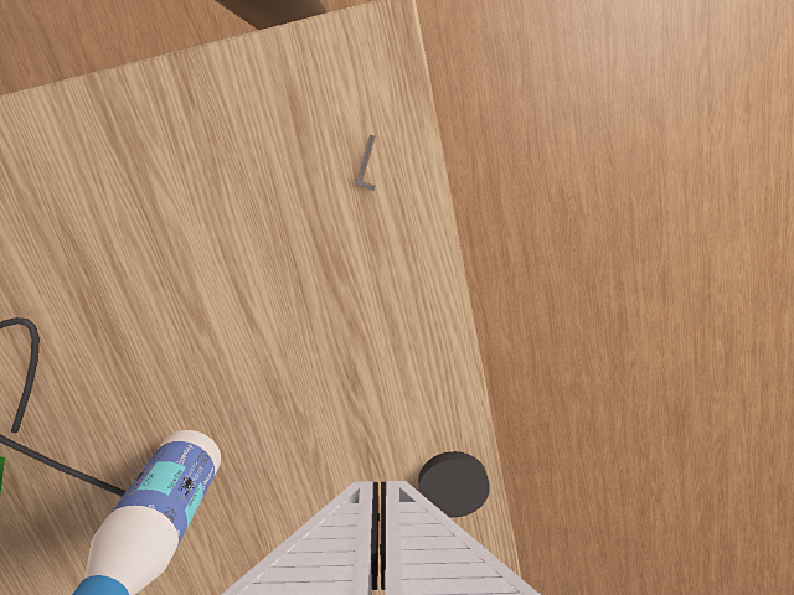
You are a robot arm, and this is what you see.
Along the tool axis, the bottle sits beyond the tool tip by 15.4 cm.
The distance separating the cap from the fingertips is 30.3 cm.
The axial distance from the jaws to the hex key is 24.1 cm.
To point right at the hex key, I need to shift 1.3 cm to the left and 5.9 cm up.
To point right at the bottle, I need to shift 15.1 cm to the left and 15.1 cm down.
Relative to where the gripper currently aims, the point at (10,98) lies 24.1 cm to the left and 10.1 cm up.
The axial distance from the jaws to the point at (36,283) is 24.8 cm.
